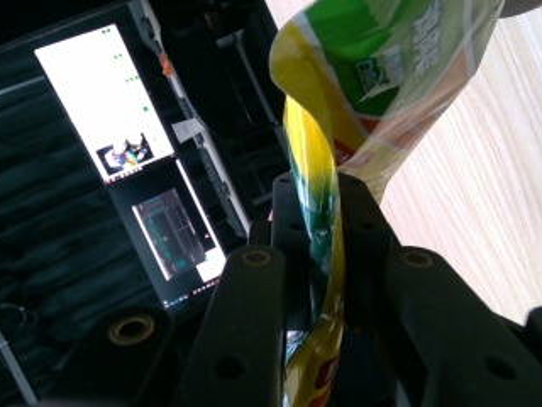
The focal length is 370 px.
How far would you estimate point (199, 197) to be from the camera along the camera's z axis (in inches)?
75.59

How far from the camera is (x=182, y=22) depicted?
1332 mm

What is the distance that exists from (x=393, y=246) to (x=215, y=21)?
1658 mm

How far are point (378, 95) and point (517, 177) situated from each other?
25.0 cm

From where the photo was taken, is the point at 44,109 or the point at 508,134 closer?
the point at 508,134

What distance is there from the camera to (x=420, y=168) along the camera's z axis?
398mm

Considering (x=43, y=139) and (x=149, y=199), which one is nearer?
(x=149, y=199)

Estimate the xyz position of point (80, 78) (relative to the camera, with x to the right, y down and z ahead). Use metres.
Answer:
(-0.860, -0.565, 1.712)

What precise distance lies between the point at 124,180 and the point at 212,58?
2.749ft

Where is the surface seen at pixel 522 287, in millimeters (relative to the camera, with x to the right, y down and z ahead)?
(235, 78, 328)

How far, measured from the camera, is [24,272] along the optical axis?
2265mm

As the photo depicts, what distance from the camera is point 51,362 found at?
2.289 m

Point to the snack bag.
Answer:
[383, 68]

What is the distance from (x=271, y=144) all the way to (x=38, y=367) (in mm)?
1932

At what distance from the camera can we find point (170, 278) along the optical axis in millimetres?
1919

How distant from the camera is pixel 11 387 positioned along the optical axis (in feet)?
7.348

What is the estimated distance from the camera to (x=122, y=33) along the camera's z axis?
5.608 feet

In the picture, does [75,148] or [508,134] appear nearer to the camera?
[508,134]
